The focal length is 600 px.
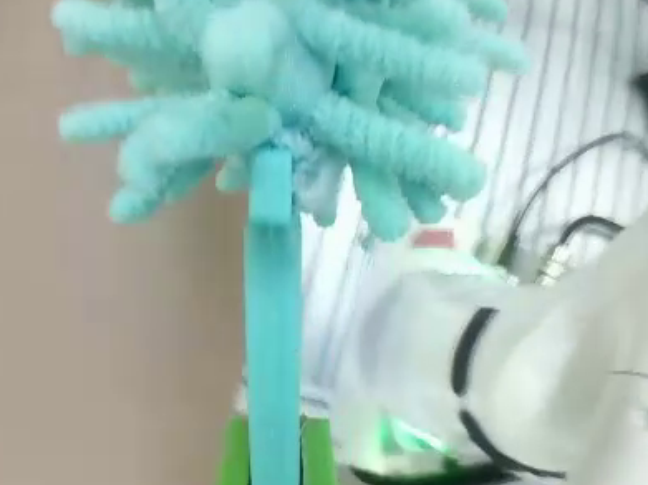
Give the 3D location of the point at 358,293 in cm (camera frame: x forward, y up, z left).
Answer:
(54.1, -4.6, -3.2)

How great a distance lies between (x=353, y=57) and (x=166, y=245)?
293 millimetres

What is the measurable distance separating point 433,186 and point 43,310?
312 millimetres

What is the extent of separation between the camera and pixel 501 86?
0.595 m

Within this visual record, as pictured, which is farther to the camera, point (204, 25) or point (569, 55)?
point (569, 55)

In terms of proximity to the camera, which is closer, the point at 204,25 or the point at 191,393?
the point at 204,25

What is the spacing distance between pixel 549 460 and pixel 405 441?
0.218 m

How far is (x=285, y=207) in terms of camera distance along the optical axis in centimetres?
9.8

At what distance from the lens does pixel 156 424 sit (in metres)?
0.359

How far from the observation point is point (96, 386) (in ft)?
1.157

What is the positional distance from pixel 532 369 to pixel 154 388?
0.745 ft

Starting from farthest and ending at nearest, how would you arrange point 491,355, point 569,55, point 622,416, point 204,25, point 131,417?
point 569,55
point 131,417
point 491,355
point 622,416
point 204,25

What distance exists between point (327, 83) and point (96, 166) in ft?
0.979

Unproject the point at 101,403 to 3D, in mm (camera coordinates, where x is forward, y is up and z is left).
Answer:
(352, -100, 140)

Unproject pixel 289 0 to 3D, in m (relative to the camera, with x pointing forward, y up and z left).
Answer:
(0.091, 0.039, 0.005)

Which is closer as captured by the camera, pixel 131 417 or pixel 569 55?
pixel 131 417

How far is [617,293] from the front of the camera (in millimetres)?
255

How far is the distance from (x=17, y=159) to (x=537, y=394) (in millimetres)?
342

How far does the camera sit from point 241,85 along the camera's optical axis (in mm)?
91

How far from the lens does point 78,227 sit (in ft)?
1.171

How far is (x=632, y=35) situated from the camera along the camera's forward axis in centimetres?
64.2

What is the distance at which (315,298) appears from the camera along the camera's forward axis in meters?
0.536

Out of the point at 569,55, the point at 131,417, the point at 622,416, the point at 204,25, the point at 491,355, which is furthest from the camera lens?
the point at 569,55
